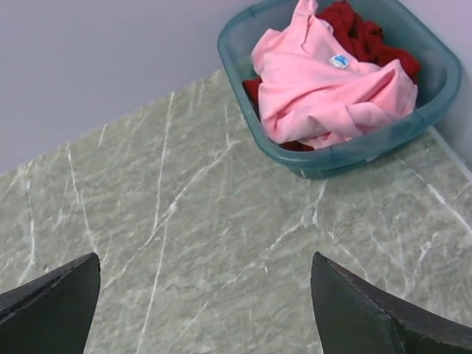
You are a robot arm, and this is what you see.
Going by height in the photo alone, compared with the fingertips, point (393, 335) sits lower.
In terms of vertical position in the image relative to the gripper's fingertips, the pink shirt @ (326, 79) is further up.
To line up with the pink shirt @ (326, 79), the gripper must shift right.
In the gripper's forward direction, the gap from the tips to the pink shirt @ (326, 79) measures 396 mm.
